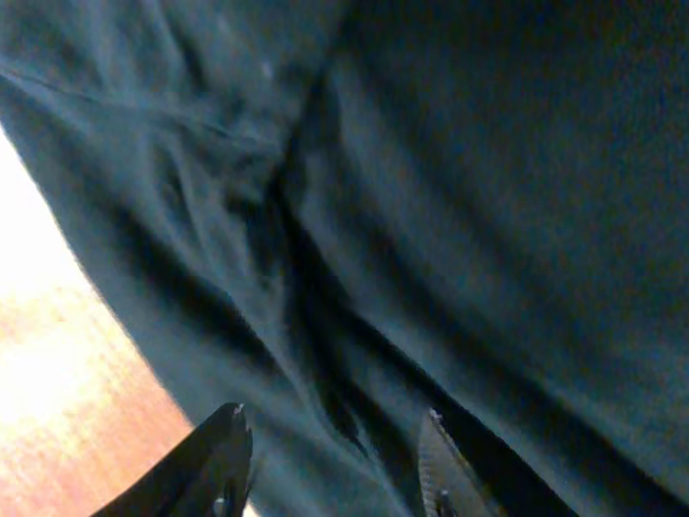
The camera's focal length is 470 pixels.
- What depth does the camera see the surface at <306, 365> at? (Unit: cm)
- The surface at <306, 365> is at a depth of 12.5 centimeters.
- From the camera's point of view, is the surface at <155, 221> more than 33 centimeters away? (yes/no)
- No.
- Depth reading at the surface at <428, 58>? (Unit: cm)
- The surface at <428, 58> appears at a camera distance of 10.9 centimeters.
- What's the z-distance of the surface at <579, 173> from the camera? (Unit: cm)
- In this image, the depth of the surface at <579, 173> is roughly 10.3 centimeters.
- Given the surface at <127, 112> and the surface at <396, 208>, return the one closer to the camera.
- Of the surface at <127, 112> and the surface at <396, 208>, the one in front from the camera's view is the surface at <396, 208>.
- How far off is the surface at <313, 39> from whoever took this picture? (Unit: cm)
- In this image, the depth of the surface at <313, 39> is roughly 11.6 centimeters.
